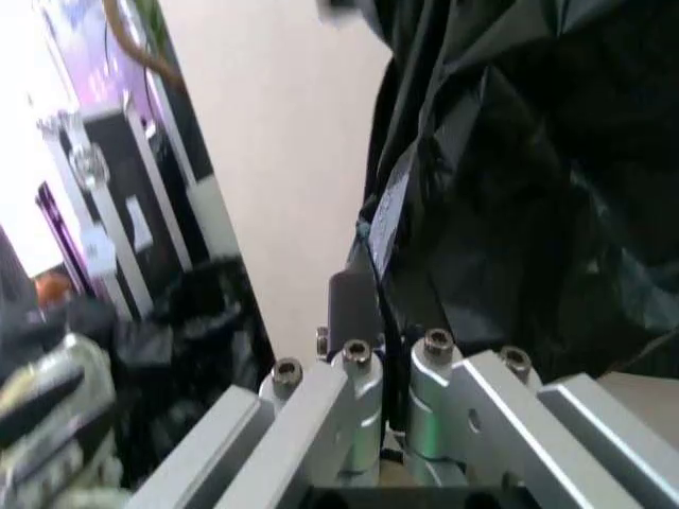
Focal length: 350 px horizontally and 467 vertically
**how far is pixel (145,373) from pixel (264,38) in real life**
65.1 cm

**Determine whether pixel (264,38) is positioned at a distance of less than 30 cm from the camera.**
No

**Is pixel (169,238) set back farther from the camera than pixel (171,390)?**
Yes

**Please tell me the depth of pixel (176,416) as seen from the camera.**
76.0 cm

**Please tell me the depth of pixel (193,252) as seen from the camera.**
114.9 cm

